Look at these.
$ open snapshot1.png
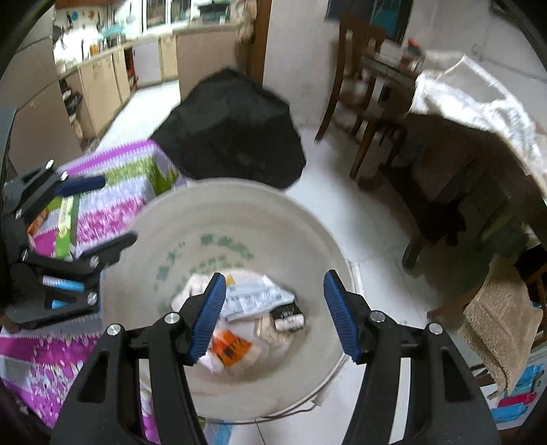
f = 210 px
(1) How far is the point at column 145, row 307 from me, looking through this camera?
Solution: 8.6 inches
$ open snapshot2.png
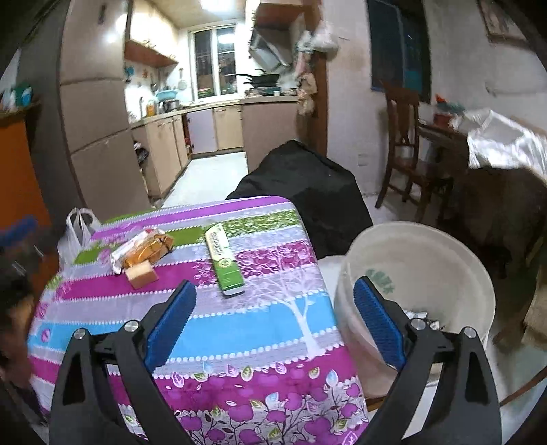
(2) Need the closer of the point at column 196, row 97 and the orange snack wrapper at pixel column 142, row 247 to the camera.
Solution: the orange snack wrapper at pixel column 142, row 247
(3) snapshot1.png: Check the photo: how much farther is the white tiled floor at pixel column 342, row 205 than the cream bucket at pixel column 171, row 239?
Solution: 30.6 inches
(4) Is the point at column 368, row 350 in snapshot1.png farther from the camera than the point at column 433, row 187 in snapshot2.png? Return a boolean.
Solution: false
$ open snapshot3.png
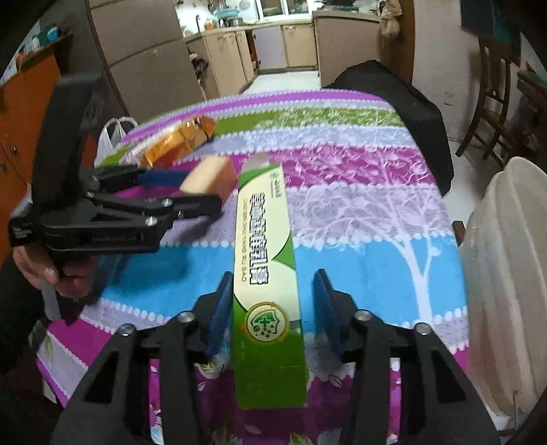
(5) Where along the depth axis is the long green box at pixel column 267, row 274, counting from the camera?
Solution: 4.5 inches
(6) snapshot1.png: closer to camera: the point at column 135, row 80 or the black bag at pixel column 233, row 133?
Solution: the black bag at pixel column 233, row 133
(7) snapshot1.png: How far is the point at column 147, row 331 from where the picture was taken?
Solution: 2.8 inches
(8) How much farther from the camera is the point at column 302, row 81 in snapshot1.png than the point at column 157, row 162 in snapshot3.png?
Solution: 37.4 inches
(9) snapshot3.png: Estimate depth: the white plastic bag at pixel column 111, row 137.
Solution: 21.4 inches
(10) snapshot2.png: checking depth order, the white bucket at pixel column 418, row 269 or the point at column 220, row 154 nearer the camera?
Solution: the white bucket at pixel column 418, row 269
